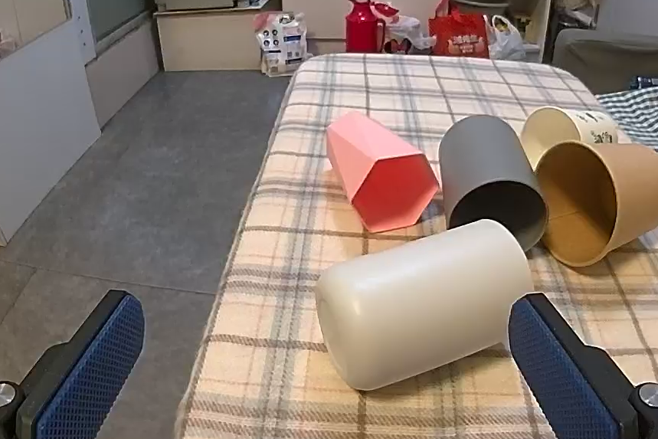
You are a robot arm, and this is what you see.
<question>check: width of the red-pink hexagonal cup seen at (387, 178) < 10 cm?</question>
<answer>Yes</answer>
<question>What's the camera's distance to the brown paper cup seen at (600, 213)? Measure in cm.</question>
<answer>34.3</answer>
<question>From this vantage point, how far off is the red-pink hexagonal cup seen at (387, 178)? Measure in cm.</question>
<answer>32.4</answer>
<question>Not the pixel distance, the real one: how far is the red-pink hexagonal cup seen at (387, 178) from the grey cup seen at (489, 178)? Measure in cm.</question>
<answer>7.1</answer>
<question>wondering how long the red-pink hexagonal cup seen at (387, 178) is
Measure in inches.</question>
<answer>4.0</answer>
